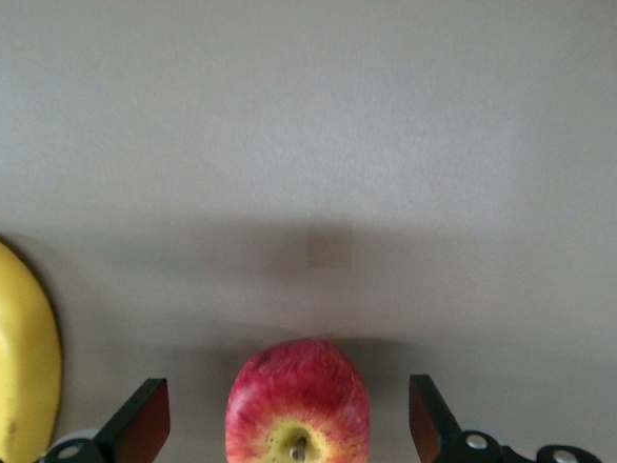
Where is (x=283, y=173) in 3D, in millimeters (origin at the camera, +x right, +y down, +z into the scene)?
(-13, -31, 214)

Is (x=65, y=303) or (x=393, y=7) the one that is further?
(x=65, y=303)

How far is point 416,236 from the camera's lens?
0.21 metres

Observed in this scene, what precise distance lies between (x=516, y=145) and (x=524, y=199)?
28 mm

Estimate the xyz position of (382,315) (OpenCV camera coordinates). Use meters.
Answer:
(0.040, 0.045, 0.220)

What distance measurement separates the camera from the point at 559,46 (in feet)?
0.66

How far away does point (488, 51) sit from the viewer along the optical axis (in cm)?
20.2

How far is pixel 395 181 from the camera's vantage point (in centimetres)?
21.2

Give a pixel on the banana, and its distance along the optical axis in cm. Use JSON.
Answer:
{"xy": [14, 365], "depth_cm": 20.1}

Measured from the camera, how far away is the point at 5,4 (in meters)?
0.21

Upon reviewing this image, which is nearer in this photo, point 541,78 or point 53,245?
point 541,78

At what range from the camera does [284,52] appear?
0.21 m

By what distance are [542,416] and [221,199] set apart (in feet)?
0.70

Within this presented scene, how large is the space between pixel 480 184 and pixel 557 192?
40 mm

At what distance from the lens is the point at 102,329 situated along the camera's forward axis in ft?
0.75

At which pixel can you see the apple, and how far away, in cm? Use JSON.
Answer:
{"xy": [298, 410], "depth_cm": 17.3}

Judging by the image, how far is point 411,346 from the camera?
0.725 feet

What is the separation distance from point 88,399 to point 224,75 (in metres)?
0.20
